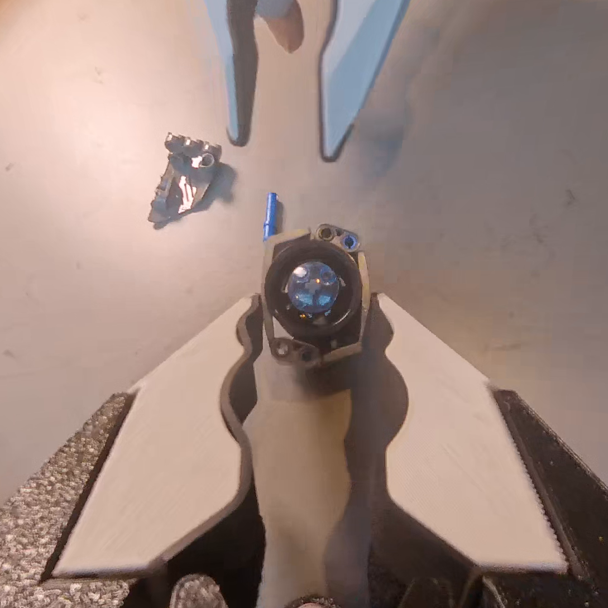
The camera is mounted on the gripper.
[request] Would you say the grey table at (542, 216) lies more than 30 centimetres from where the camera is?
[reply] Nope.
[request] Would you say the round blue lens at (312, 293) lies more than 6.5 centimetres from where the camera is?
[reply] Yep.
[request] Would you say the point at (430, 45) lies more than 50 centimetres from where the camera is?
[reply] Nope.
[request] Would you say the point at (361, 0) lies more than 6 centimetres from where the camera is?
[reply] Yep.
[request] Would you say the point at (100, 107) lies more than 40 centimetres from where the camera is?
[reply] Nope.
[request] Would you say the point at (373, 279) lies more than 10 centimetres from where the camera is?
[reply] Yep.
